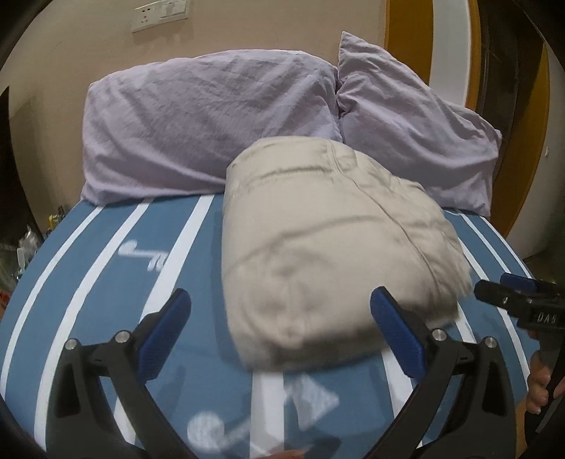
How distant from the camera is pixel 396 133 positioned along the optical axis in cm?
36.9

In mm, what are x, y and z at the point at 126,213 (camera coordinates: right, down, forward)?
(-307, -34, 350)

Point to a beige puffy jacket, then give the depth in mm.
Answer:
(328, 240), 159 mm

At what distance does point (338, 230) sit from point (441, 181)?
0.442 m

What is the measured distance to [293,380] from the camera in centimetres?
16.4

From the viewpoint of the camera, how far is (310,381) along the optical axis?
0.537ft

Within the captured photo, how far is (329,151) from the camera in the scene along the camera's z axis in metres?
0.258

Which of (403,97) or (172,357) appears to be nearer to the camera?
(172,357)

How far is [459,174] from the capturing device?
0.409 meters

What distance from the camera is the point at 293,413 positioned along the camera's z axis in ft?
0.449

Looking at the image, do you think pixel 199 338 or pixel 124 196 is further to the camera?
pixel 124 196

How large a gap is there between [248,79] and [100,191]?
1.274ft

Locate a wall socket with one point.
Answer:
(158,15)

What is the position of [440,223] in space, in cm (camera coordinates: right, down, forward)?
(16.9, -0.8, 18.5)

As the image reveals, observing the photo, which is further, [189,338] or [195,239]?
[195,239]

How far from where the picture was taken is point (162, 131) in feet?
1.112

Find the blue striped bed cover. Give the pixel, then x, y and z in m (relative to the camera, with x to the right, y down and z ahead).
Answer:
(105,265), at (-0.266, 0.052, 0.244)

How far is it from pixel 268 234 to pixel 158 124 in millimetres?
344

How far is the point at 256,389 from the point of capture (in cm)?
15.5

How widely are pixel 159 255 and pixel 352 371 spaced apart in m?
0.287
